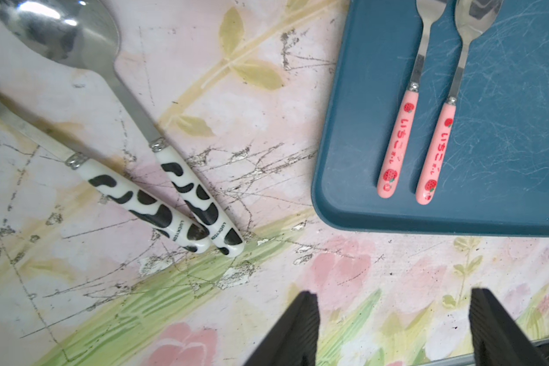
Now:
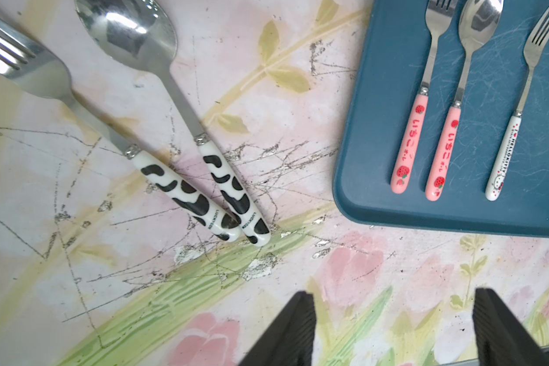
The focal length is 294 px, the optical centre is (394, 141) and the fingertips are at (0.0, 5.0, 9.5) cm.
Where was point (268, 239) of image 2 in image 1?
[242, 248]
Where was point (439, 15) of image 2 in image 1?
[432, 0]
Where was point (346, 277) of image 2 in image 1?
[330, 282]
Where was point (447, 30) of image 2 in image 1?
[441, 16]
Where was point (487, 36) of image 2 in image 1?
[487, 24]
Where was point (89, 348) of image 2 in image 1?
[54, 362]
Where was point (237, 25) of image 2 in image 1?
[193, 13]
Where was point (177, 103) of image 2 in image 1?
[126, 105]
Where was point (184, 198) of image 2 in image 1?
[142, 210]
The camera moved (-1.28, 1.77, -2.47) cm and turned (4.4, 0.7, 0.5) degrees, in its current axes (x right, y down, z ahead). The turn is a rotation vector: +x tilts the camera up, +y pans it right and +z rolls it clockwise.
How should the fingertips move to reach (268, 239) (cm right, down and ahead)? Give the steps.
Same point in image 1: (242, 248)
Lens distortion: small
Without the rotation = (242, 248) rotated by (-4.4, -0.7, -0.5) degrees = (234, 277)
Parallax in y = 277 - 239 = 38 px
Pixels from centre = 277 - 141 = 136 px
Depth = (focal length * move down - pixels from centre * move ahead) / parallax = (294 * 1.77 - 136 * (-2.47)) / 38 = (520.38 - (-335.92)) / 38 = 856.3 / 38 = 22.5 cm
Right of the camera ≈ -9.6 cm
Down from the camera ≈ 7.0 cm
From the fingertips = (right, down, depth) - fingertips = (-9.6, 7.0, 22.5) - (0.0, 5.0, 9.5) = (-9.6, 2.0, 13.0) cm
Would the fingertips close on that exact spot? no
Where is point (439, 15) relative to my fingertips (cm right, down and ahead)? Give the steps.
Same point in image 1: (432, 0)
Lens distortion: small
Without the rotation = (432, 0) rotated by (-4.4, -0.7, -0.5) degrees = (426, 27)
Parallax in x = 426 - 439 = -13 px
Pixels from centre = 426 - 394 = 32 px
Depth = (focal length * move right - pixels from centre * move ahead) / parallax = (294 * (-1.28) - 32 * (-2.47)) / (-13) = (-376.32 - (-79.04)) / (-13) = -297.28 / (-13) = 22.9 cm
Right of the camera ≈ 3.5 cm
Down from the camera ≈ -9.2 cm
From the fingertips = (right, down, depth) - fingertips = (3.5, -9.2, 22.9) - (0.0, 5.0, 9.5) = (3.5, -14.2, 13.4) cm
Would the fingertips close on that exact spot? no
